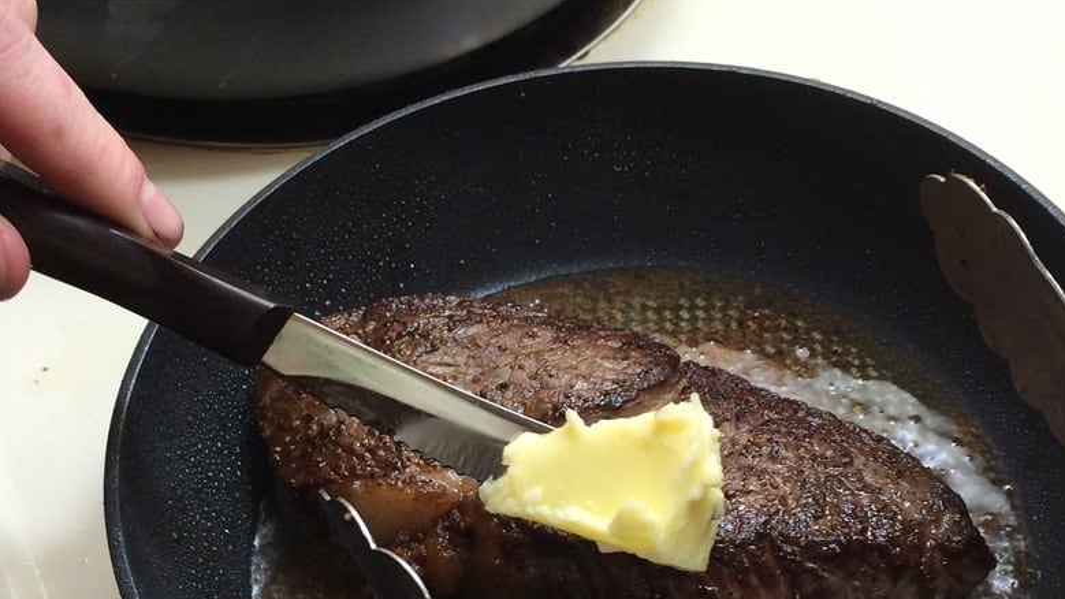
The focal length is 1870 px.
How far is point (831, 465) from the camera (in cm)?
44.9
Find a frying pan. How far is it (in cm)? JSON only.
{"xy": [613, 214], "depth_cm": 53.4}
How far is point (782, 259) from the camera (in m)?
0.530
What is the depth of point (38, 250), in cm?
40.7
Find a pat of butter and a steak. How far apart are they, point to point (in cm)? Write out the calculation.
Pat of butter: at (621, 483), depth ≈ 41.6 cm
Steak: at (775, 524), depth ≈ 43.5 cm
Offset in the image plane ≈ 3.6 cm
Depth offset = 43.5 - 41.6 = 1.9 cm
Straight-line distance = √(offset in the image plane² + depth offset²) = √(3.6² + 1.9²) = 4.1 cm
